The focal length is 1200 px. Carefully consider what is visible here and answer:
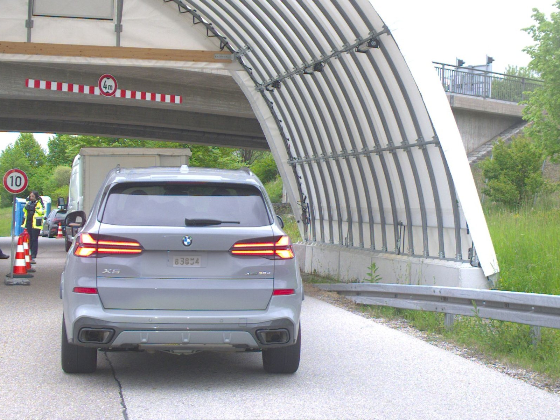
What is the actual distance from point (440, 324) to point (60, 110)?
31.7 metres

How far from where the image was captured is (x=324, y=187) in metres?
25.8

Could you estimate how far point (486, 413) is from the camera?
8.62 metres

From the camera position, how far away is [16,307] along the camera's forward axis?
1591 centimetres

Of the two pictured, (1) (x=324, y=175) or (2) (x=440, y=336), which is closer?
(2) (x=440, y=336)

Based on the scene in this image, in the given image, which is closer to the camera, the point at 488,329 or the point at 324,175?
the point at 488,329

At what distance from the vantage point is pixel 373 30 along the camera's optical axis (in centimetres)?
1868

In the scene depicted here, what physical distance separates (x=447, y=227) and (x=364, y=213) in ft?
14.7

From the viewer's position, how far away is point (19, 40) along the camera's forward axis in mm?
25452

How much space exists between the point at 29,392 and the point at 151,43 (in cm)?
1779

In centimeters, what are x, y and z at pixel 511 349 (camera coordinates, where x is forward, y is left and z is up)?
(1199, -230, -138)

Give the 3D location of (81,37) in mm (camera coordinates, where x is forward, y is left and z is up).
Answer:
(25728, 4270, 3679)

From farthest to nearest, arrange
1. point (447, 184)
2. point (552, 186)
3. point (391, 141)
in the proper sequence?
point (552, 186) → point (391, 141) → point (447, 184)

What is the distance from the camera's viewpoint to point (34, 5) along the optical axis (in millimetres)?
25503

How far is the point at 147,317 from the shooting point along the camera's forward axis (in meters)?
9.07

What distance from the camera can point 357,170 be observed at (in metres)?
23.1

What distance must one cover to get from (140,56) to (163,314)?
17.4m

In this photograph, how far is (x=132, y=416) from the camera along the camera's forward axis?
8.37 m

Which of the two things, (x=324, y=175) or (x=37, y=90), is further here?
(x=37, y=90)

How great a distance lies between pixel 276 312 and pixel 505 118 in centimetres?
4201

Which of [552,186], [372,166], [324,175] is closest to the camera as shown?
[372,166]

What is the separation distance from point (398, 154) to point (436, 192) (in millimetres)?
1532

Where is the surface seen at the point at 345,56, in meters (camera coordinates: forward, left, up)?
(20.20, -1.10, 2.57)
